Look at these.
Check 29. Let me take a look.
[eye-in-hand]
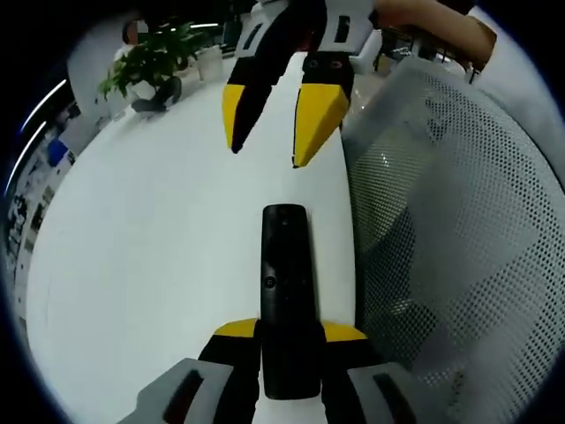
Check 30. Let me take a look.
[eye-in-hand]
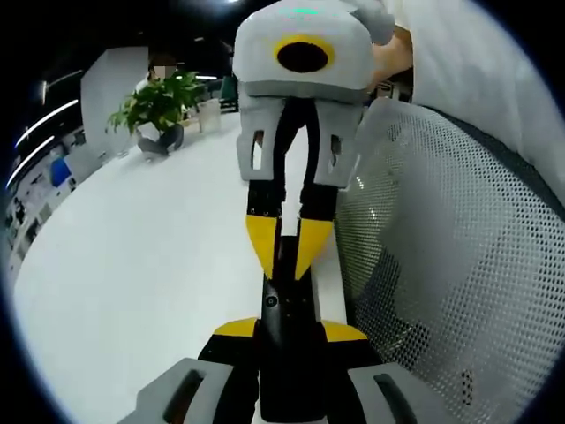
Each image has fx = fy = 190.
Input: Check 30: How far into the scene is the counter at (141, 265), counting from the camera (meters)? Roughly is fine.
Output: 0.16
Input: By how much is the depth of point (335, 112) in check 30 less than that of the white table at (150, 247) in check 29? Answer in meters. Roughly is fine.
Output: 0.05
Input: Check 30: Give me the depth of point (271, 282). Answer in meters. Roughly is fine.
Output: 0.15
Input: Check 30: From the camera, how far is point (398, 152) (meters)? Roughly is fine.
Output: 0.17
